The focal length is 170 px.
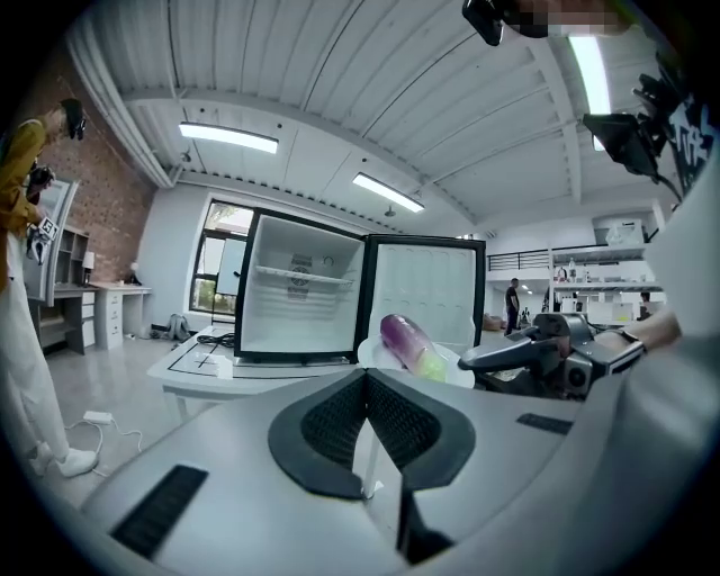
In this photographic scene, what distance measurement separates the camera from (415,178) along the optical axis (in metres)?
2.12

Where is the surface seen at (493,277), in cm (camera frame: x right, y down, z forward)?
(388.2, -28.9, 427.7)

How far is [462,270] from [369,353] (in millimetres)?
474

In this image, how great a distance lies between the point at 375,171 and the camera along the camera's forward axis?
2.26 meters

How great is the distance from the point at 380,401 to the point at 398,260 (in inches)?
21.33

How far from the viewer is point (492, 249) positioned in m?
4.21

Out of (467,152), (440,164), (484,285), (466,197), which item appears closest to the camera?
(484,285)

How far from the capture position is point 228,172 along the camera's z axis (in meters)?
2.27

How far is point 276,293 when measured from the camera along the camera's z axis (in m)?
0.69

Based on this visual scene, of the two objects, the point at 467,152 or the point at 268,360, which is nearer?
the point at 268,360

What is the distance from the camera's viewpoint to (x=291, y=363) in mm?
528

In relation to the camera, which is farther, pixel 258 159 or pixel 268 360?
pixel 258 159

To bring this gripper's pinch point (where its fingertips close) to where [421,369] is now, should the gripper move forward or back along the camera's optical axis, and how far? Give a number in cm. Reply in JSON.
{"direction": "forward", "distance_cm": 5.6}

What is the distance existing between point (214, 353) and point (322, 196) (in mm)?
3362

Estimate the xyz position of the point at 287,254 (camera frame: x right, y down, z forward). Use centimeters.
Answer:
(-32.6, -14.2, 70.6)

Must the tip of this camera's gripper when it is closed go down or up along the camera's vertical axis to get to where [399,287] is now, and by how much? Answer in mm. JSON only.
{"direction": "up", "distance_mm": 52}

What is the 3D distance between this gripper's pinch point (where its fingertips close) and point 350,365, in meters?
0.55

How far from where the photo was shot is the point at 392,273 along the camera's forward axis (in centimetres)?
59.2

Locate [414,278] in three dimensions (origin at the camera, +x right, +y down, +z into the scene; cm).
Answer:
(18.3, -3.0, 57.3)

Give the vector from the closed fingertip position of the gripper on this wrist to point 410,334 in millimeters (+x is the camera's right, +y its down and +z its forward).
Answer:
(55, 8, 100)

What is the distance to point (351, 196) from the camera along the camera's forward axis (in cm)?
302.6

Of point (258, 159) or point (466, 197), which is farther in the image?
point (466, 197)

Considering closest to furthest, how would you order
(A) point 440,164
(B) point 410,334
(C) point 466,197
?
(B) point 410,334
(A) point 440,164
(C) point 466,197

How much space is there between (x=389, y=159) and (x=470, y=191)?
4.999ft

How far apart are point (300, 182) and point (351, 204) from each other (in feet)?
3.60

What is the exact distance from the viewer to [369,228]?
3.94 m

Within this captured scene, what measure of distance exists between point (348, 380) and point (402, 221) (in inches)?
162.46
